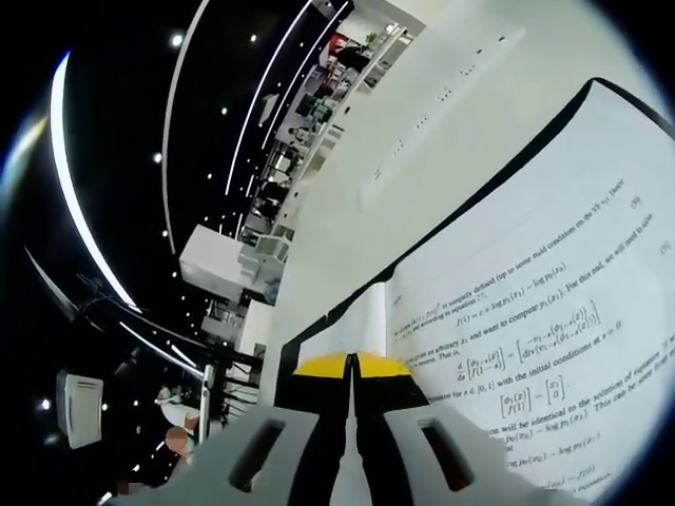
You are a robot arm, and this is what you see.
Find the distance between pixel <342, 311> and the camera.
Roughly 8.1 inches.

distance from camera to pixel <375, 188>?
Roughly 9.7 inches.

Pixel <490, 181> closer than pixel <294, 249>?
Yes.

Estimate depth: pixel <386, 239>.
Roughly 7.2 inches.

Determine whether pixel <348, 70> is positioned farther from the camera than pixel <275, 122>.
No.

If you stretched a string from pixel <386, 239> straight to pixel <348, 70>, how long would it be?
Roughly 177.5 inches.

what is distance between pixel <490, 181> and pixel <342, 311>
Roughly 6.5 inches.

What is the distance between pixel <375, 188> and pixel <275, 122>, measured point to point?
Roughly 240.5 inches.

